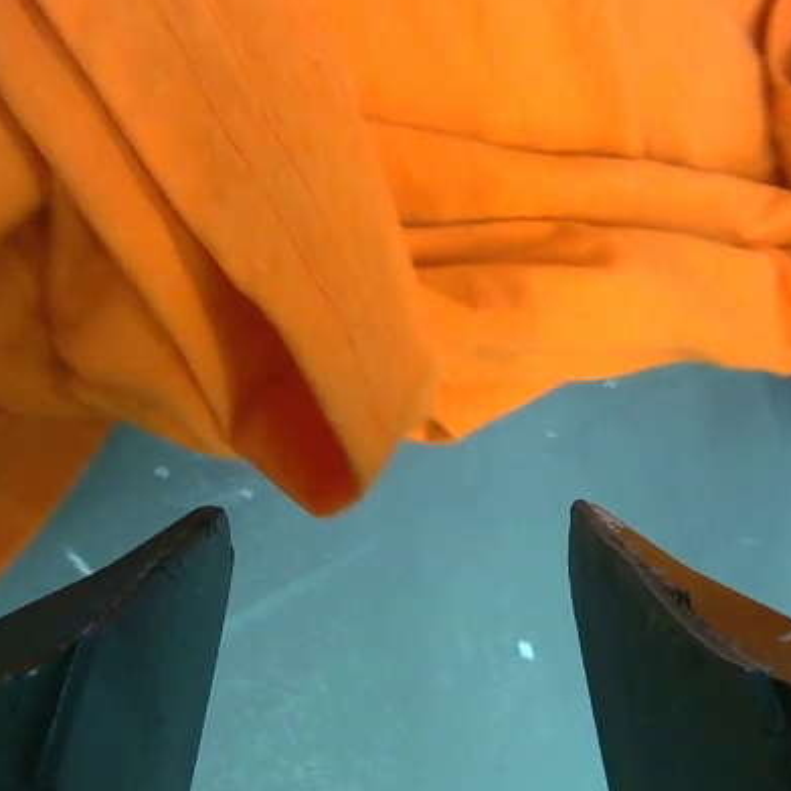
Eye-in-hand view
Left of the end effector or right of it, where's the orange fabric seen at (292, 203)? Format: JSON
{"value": "left"}

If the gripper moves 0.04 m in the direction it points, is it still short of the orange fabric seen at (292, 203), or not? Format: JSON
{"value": false}

